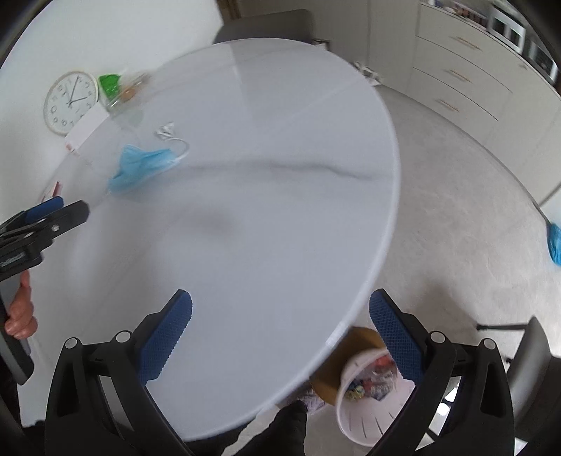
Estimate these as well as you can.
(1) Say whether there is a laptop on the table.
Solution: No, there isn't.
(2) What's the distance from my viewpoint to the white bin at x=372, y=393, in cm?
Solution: Roughly 43.7 centimetres.
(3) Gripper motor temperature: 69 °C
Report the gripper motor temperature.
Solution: 69 °C
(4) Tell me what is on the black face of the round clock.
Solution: The clock's face is white, not black.
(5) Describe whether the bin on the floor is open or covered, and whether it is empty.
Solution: The bin is open at the top and has some items inside.
